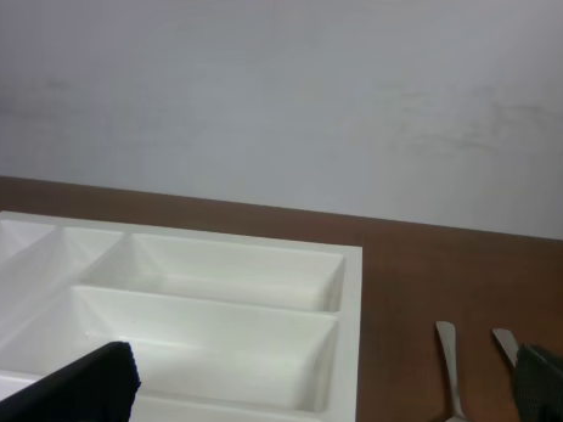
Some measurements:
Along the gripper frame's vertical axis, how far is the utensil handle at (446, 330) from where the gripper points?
It's 7.7 in down.

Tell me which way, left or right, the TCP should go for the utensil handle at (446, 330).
Right, that's it.

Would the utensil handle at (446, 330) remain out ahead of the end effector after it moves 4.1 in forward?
Yes

